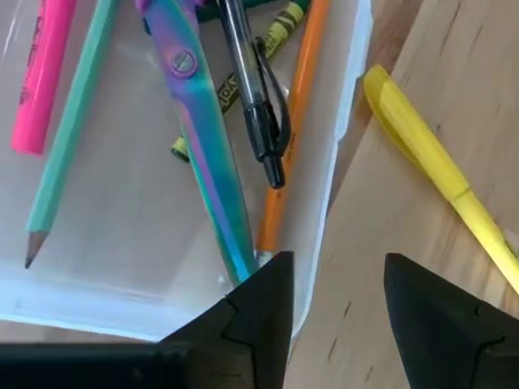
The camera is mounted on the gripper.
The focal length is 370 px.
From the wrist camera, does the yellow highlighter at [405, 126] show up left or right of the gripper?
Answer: I'm going with right.
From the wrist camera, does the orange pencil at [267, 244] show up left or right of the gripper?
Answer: I'm going with left.
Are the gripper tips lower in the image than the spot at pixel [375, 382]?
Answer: No.
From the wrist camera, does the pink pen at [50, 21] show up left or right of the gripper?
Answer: I'm going with left.
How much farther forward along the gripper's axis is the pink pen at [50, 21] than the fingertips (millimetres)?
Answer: About 50 mm.
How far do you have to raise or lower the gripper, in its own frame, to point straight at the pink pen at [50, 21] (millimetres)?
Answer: The gripper should go 73 mm up.
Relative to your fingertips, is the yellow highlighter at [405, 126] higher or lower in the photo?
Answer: The yellow highlighter at [405, 126] is higher in the photo.
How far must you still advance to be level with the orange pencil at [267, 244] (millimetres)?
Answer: About 33 mm.
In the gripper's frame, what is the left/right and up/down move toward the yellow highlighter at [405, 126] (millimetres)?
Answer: Move 28 mm right and 35 mm up.
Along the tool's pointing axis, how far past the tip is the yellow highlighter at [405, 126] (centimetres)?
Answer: 5.8 cm forward.
